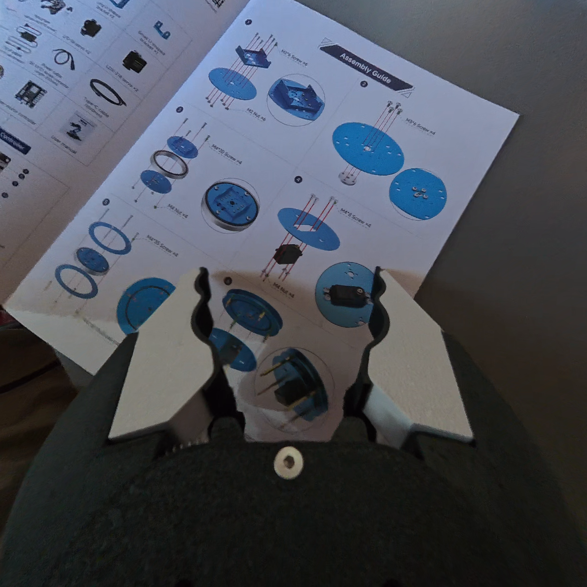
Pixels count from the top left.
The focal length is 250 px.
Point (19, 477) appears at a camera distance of 175mm.
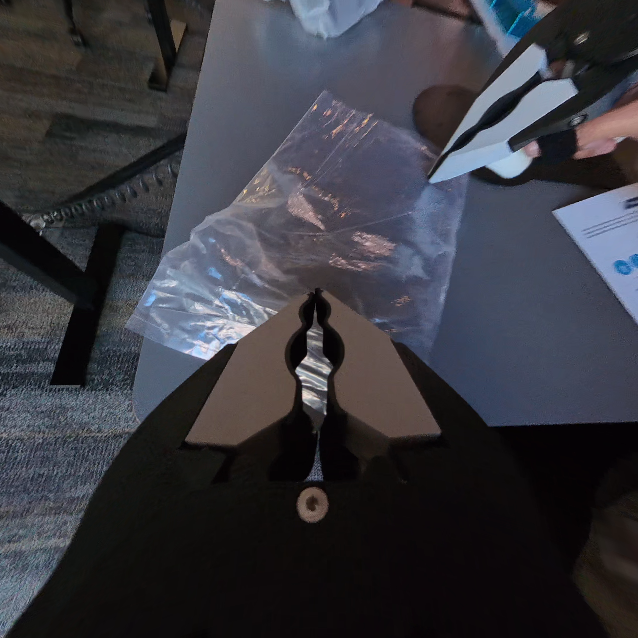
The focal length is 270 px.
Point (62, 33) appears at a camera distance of 1277mm.
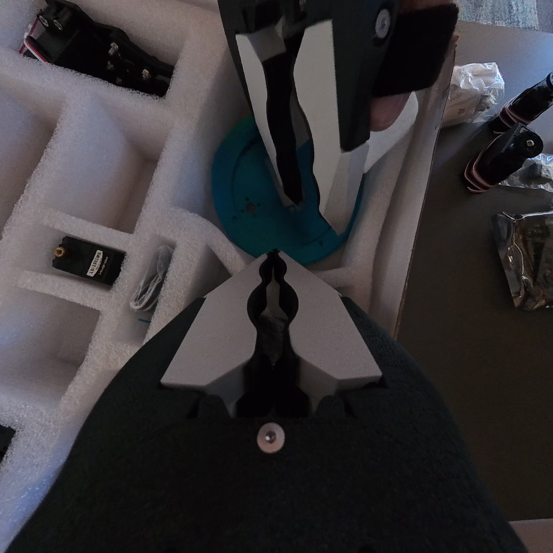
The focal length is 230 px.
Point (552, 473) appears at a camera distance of 182mm.
